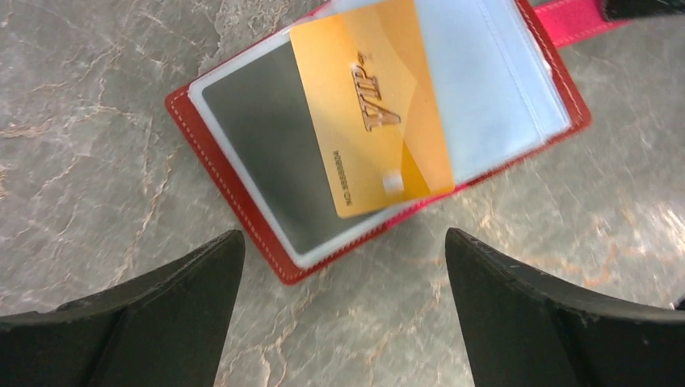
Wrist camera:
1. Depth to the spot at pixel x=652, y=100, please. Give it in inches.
Looks like 6.6 in.
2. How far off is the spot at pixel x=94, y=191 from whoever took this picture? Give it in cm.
It's 16.5 cm away.
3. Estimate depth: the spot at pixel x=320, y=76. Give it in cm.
15.1 cm or so.
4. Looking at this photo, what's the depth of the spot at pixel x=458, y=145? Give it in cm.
About 15.6 cm.
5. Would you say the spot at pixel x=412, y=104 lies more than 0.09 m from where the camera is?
Yes.
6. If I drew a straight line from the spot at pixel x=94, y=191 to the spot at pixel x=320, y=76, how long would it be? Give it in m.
0.120 m
